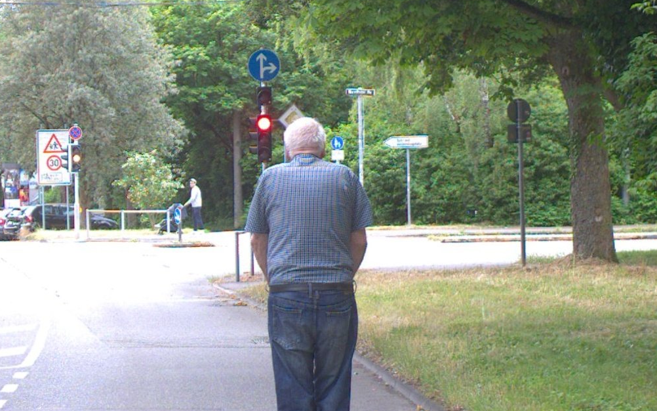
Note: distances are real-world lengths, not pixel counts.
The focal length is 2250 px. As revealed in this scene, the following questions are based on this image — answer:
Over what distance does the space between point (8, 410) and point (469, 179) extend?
56.3 metres

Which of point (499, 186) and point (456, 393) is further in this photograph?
point (499, 186)

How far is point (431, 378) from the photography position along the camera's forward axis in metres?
18.4

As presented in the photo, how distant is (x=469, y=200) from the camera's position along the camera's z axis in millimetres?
72806

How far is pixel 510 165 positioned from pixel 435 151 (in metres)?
2.47

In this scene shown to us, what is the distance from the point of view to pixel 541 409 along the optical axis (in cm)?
1506

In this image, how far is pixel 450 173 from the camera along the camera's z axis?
241ft

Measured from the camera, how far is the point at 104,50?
7895cm

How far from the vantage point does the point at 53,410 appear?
17.0 m

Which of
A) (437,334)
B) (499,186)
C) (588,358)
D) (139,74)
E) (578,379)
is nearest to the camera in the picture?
(578,379)

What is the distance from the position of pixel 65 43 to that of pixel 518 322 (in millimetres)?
58878

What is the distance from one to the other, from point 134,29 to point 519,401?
213 ft

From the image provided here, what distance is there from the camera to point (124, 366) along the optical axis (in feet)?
70.5

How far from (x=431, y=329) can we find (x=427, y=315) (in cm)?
217

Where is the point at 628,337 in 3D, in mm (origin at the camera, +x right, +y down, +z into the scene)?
(2702, 1180, 20371)

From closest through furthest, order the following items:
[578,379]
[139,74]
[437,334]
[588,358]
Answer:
[578,379], [588,358], [437,334], [139,74]

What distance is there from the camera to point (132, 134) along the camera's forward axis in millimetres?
79226

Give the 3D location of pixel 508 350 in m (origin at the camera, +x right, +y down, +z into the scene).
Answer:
(1.56, 1.25, 19.46)

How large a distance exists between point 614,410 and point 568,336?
532 centimetres

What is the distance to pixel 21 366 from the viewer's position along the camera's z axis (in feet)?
69.9

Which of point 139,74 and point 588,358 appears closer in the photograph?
point 588,358

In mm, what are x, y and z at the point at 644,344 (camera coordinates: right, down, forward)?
(2670, 1166, 19085)

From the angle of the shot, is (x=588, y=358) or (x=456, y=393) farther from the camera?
(x=588, y=358)
